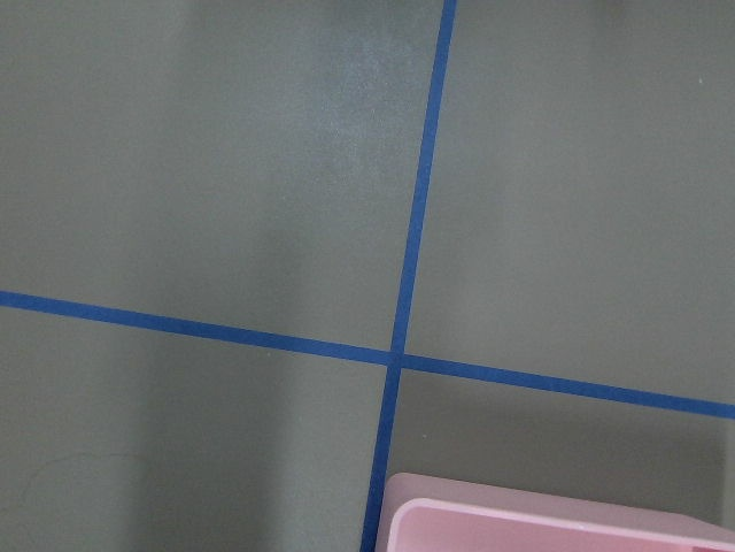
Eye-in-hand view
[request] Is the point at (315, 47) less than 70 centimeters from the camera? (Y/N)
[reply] Y
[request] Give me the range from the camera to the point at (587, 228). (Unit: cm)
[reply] Estimated at 40.0 centimeters.
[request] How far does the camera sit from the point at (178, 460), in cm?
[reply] It's 35.8 centimeters away.
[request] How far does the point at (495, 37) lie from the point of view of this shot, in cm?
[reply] Maybe 41.5 centimeters.
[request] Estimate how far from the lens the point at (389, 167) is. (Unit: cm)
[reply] The camera is 39.5 centimeters from the point at (389, 167).
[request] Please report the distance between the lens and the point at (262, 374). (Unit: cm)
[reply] 36.9 centimeters or so.
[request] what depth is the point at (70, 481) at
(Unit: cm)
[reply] It's roughly 35.1 centimeters from the lens.
